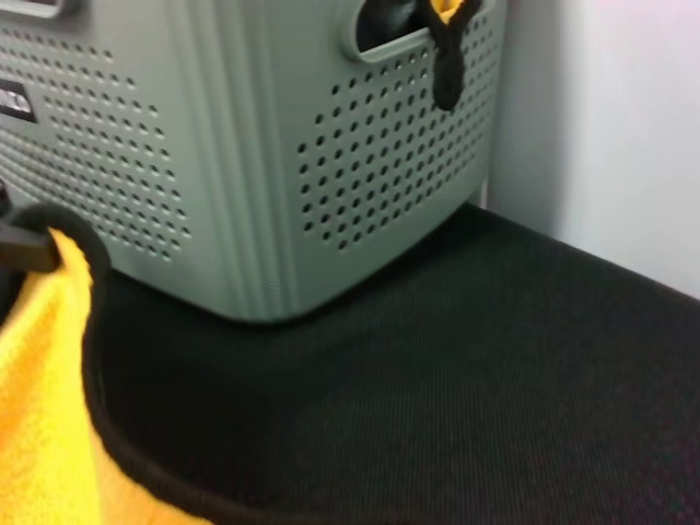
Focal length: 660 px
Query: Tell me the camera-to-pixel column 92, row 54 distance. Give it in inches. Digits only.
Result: 10.9
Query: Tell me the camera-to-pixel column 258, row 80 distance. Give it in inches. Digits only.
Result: 10.0
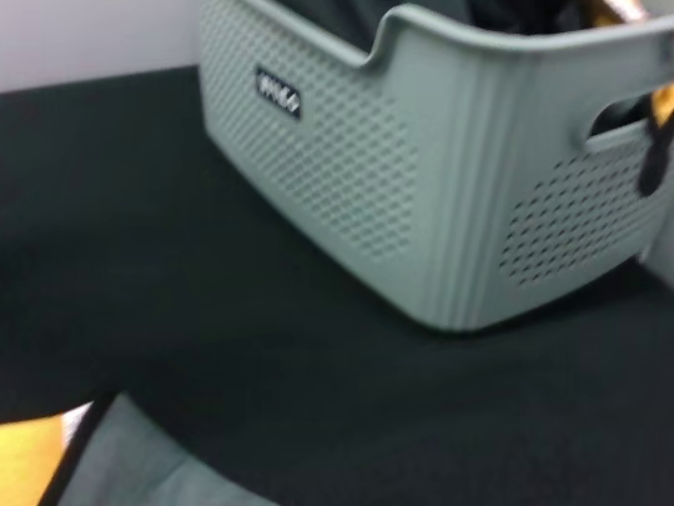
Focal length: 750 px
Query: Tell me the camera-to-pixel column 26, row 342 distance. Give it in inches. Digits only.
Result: 16.8
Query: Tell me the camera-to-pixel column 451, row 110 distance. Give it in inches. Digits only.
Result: 14.6
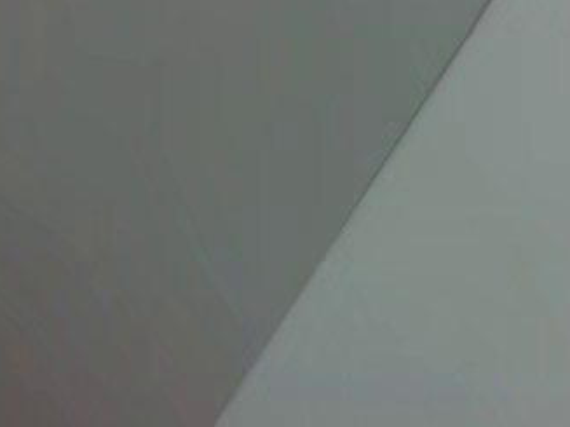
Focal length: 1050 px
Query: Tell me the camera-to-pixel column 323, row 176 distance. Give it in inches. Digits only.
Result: 26.6
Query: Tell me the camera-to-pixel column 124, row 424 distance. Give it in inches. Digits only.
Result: 26.5
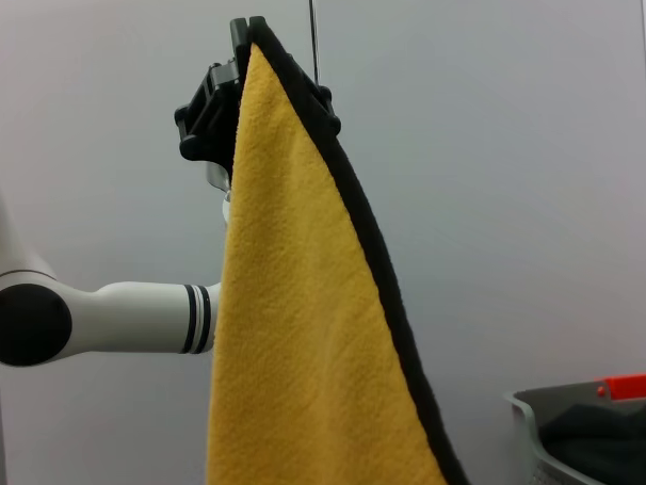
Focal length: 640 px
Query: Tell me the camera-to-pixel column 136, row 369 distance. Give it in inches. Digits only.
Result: 28.8
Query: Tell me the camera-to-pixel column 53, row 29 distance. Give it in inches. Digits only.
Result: 28.9
